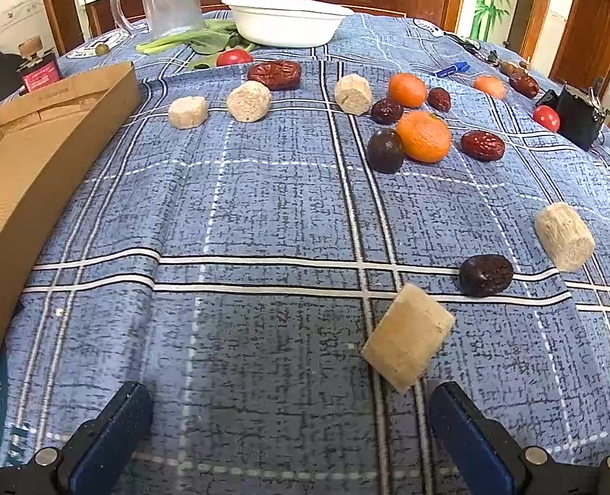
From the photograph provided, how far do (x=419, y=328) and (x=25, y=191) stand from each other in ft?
0.613

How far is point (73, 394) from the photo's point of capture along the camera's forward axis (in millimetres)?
98

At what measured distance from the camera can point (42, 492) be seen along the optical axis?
0.039 metres

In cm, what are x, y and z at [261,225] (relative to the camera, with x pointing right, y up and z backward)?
(-2.1, 1.1, -15.6)

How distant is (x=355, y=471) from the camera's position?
0.090 metres

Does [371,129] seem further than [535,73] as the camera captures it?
No

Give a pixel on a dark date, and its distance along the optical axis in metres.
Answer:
[486,275], 0.125 metres

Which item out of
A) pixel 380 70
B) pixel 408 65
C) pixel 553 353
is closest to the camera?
pixel 553 353

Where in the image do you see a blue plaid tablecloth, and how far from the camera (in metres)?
[272, 215], 0.161 metres

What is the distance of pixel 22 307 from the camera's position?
0.122 metres

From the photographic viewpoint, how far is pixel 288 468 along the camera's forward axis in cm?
9.1

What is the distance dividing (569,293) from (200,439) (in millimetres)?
180

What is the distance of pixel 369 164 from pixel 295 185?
4.9 cm

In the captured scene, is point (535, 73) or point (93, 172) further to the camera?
point (535, 73)

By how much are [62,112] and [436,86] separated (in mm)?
357

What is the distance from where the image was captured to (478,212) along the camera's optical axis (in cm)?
17.2

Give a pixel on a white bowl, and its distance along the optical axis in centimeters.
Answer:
(288,20), 28.8 centimeters

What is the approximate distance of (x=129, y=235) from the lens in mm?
149

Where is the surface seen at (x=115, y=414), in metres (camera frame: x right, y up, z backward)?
(-0.055, -0.047, -0.076)

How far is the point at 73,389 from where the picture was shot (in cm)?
9.9
